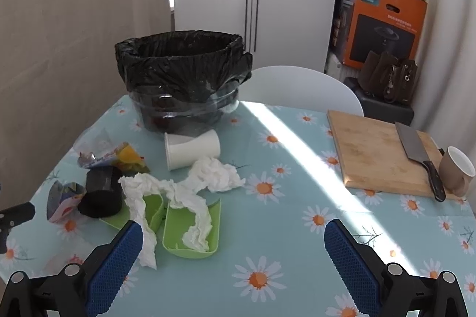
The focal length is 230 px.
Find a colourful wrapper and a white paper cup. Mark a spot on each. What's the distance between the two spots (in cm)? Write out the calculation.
Colourful wrapper: pixel (61, 201), depth ~ 25.3 cm
White paper cup: pixel (192, 148), depth ~ 35.9 cm
Gap in the image plane ~ 19.8 cm
Depth gap = 35.9 - 25.3 = 10.6 cm
Total distance = sqrt(gap in the image plane**2 + depth gap**2) = sqrt(19.8**2 + 10.6**2) = 22.5 cm
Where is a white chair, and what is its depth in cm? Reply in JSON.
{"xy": [304, 88], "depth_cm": 61.4}
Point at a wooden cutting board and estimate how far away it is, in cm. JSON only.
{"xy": [377, 153], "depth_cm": 41.1}
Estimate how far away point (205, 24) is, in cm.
123.5
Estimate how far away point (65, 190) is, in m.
0.27
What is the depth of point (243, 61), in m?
0.37
